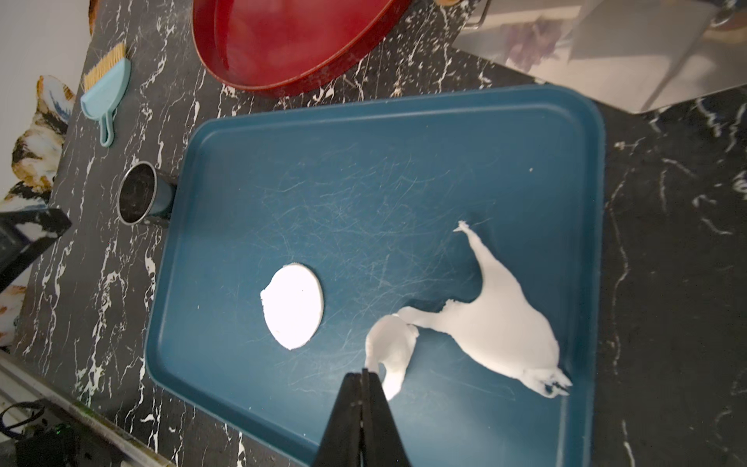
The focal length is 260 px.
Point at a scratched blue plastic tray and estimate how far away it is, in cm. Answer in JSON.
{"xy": [338, 188], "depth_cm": 22.8}
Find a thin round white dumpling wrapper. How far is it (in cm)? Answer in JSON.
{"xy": [291, 297], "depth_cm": 22.4}
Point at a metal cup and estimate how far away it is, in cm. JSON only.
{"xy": [146, 192], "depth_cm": 30.3}
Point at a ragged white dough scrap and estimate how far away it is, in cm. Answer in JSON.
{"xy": [499, 329], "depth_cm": 16.4}
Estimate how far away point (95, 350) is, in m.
0.341
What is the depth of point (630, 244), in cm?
15.4
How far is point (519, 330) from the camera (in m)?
0.160
